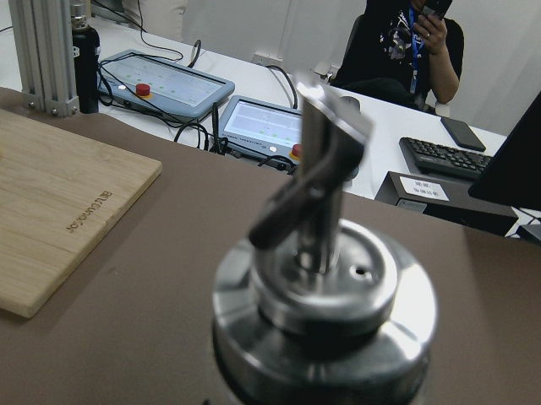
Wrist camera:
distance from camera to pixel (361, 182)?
785 millimeters
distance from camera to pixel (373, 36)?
1617 millimeters
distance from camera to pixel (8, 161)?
434 millimeters
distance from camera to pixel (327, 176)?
125 millimeters
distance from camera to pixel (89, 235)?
378 millimeters
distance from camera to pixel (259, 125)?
822 millimeters
